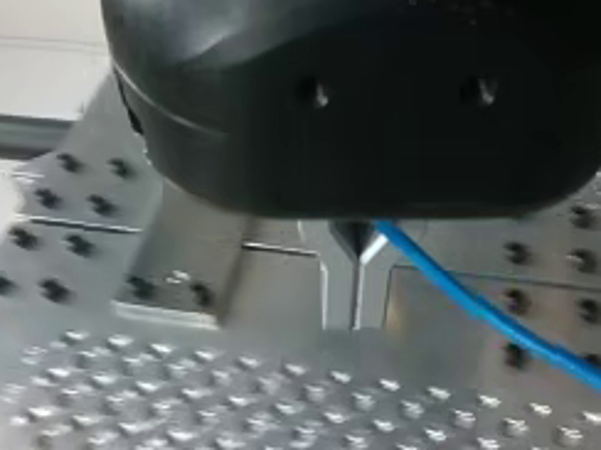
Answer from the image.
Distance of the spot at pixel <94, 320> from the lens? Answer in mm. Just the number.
338

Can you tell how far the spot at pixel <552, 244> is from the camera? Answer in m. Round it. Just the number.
0.36

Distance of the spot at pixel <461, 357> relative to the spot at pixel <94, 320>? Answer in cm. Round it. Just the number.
16

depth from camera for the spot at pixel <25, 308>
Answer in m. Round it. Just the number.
0.34

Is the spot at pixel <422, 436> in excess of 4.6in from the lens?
Yep.

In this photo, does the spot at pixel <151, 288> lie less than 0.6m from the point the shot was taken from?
Yep.

